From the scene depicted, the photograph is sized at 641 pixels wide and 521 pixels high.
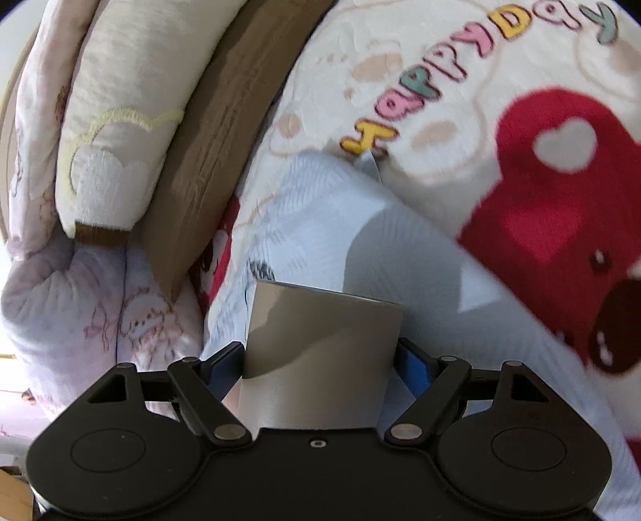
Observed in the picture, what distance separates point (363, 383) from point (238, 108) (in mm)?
310

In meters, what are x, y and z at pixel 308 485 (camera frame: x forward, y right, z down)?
(0.043, -0.002, 0.036)

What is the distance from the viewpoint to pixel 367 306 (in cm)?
10.7

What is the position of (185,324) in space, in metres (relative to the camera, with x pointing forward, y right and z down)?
(0.400, -0.197, 0.065)

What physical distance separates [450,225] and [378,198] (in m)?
0.048

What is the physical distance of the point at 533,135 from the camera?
12.5 centimetres

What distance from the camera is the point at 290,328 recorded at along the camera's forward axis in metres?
0.108

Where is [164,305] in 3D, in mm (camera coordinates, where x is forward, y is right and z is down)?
(400, -232, 39)

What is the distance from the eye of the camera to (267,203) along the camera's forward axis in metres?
0.308

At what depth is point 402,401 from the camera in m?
0.142

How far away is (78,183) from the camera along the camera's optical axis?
24.3cm

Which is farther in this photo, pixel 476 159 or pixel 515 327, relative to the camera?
pixel 476 159

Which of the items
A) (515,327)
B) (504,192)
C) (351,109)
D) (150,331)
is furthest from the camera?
(150,331)

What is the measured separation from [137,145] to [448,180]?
30.4 cm

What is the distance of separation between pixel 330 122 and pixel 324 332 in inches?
8.24

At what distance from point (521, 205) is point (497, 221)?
0.017 meters

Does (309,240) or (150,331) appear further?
(150,331)

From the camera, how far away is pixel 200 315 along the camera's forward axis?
446 mm

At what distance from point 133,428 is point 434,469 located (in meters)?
0.066

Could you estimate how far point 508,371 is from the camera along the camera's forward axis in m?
0.077

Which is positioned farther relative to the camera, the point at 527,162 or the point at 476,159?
the point at 476,159

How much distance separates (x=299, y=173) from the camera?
238mm

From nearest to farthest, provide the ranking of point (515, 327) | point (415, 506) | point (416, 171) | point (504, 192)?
1. point (415, 506)
2. point (515, 327)
3. point (504, 192)
4. point (416, 171)
